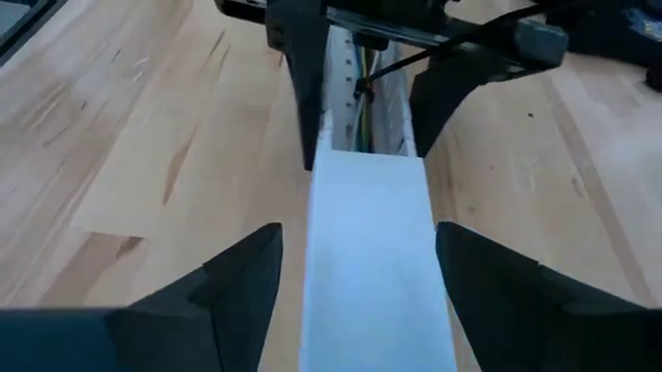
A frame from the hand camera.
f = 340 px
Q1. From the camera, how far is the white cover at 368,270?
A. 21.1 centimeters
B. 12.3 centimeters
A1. B. 12.3 centimeters

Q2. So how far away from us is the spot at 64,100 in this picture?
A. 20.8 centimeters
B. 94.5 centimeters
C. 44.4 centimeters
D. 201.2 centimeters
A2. A. 20.8 centimeters

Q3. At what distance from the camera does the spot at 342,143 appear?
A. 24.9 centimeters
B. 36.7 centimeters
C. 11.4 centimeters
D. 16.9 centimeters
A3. D. 16.9 centimeters

